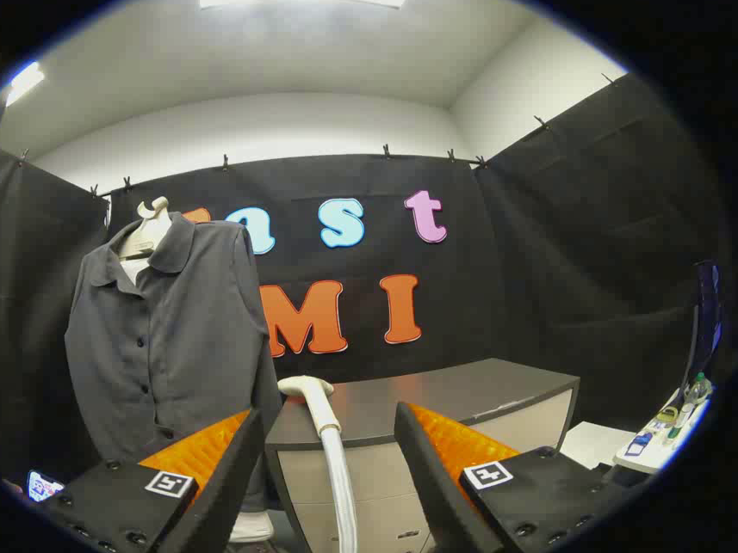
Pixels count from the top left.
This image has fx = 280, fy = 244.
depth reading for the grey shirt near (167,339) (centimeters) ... 38.8
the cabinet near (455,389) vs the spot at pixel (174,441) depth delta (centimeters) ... 20.8
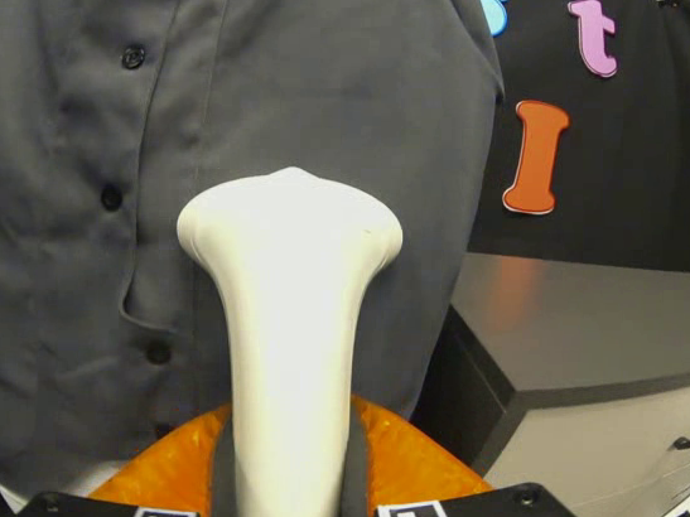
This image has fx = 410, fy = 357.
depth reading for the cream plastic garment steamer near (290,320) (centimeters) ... 12.8
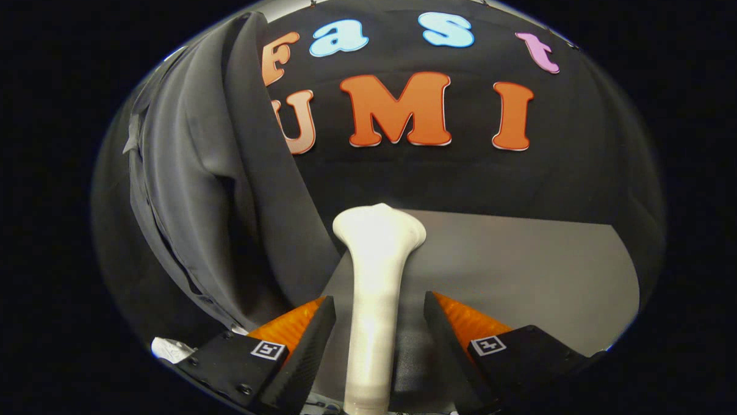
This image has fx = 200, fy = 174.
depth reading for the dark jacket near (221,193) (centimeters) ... 11.4
